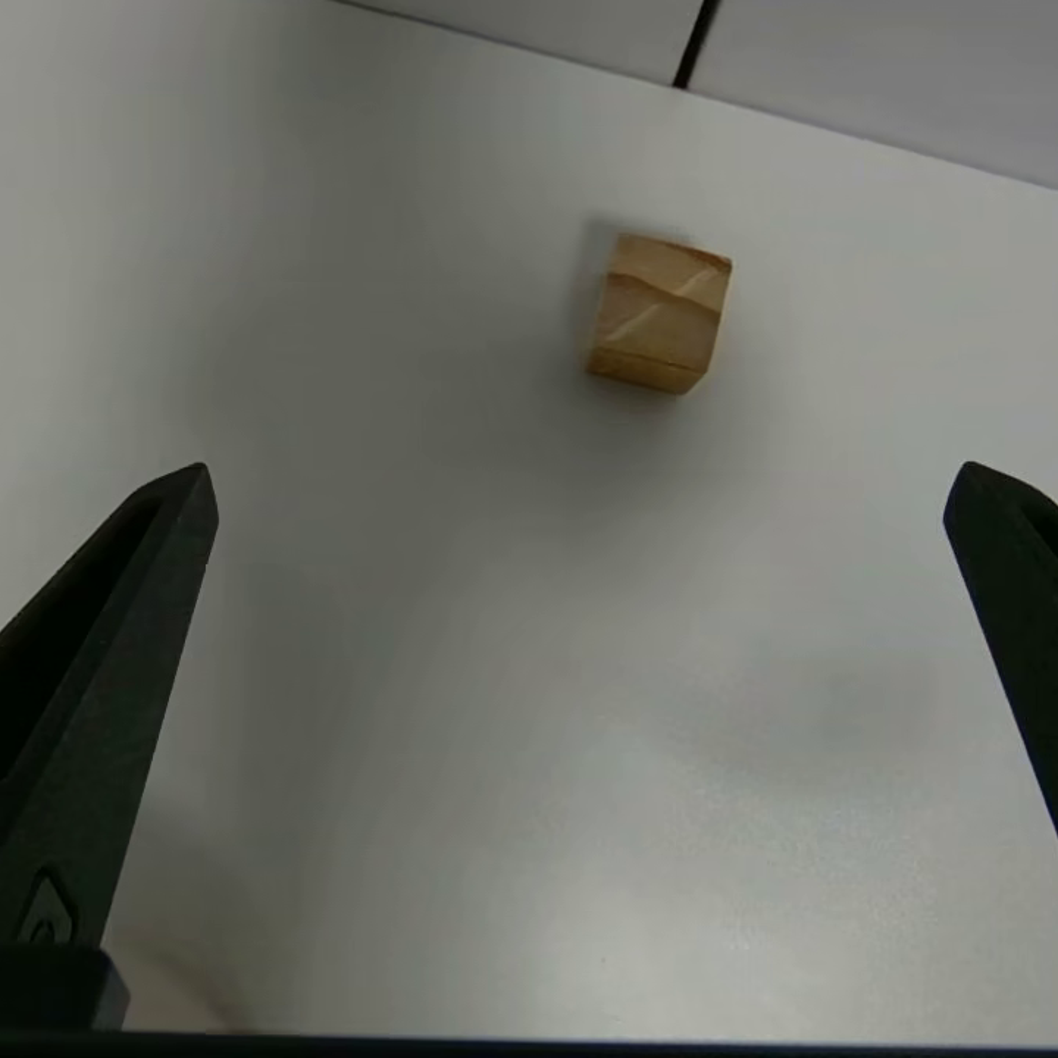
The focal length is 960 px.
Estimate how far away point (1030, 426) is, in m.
0.239
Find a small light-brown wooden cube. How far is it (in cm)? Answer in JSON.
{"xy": [667, 281], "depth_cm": 21.3}
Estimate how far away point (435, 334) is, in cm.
23.8
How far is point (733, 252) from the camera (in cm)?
24.1
